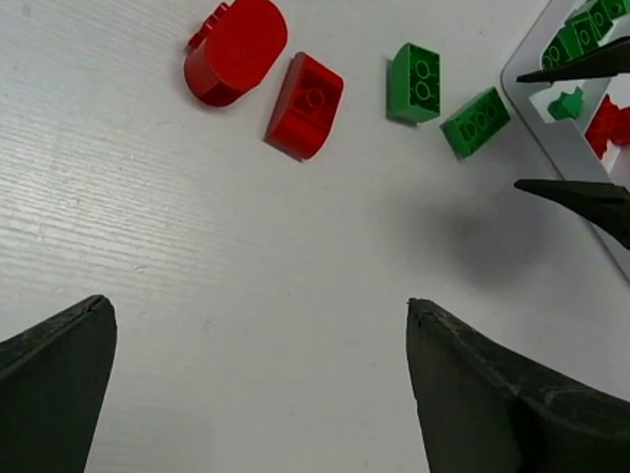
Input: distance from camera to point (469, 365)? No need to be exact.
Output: Relative to the camera, point (469, 365) sits at a depth of 10 centimetres.
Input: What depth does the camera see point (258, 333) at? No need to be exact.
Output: Point (258, 333) lies at roughly 33 centimetres from the camera.
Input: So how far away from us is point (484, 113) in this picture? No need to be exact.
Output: Point (484, 113) is at a depth of 46 centimetres.
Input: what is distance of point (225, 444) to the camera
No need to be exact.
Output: Seen from the camera, point (225, 444) lies at a depth of 31 centimetres.
